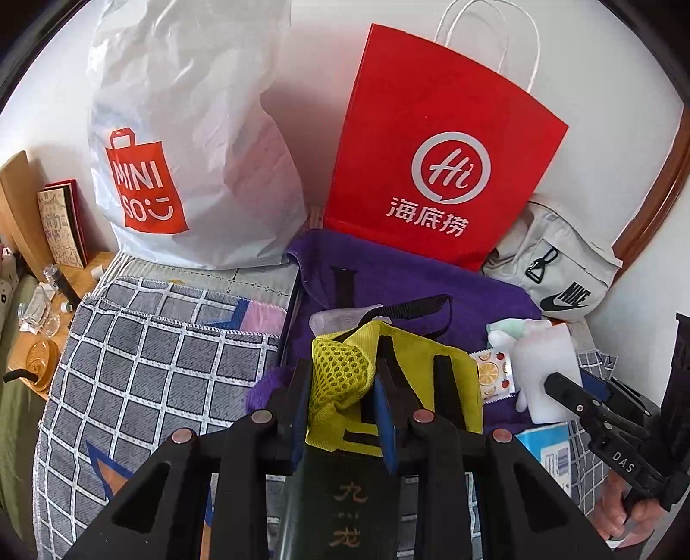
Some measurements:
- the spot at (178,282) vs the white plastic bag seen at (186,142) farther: The spot at (178,282).
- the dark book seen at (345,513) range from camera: 124 mm.
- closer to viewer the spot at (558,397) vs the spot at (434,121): The spot at (558,397).
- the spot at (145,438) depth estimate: 160 mm.
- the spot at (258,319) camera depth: 258 mm.
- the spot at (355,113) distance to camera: 196 mm.
